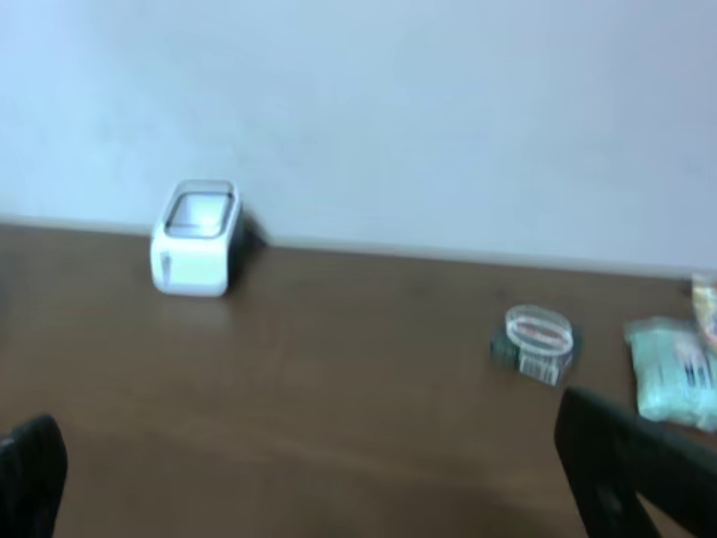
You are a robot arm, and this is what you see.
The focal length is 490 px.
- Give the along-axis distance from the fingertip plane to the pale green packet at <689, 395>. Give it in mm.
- Approx. 219 millimeters.
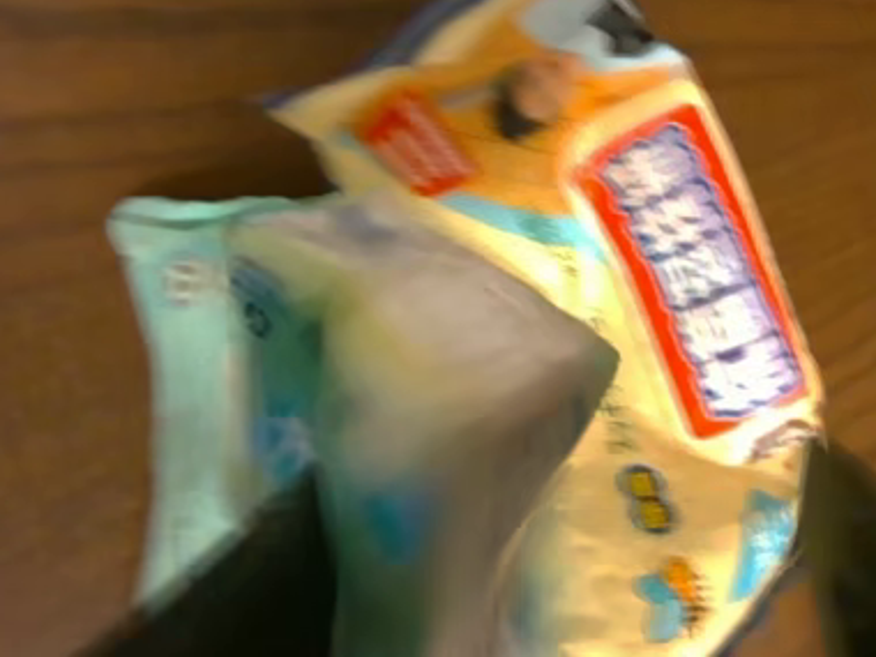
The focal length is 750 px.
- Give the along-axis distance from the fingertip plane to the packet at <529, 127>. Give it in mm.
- Approx. 113 millimeters.
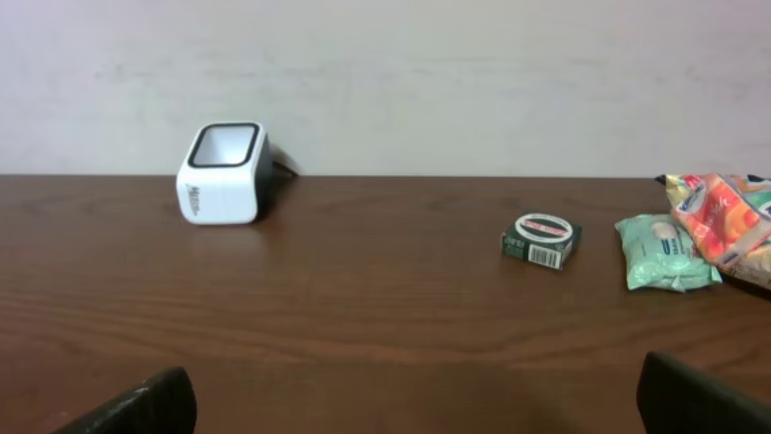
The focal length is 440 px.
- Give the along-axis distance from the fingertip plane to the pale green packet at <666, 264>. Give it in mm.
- Approx. 264 millimeters.
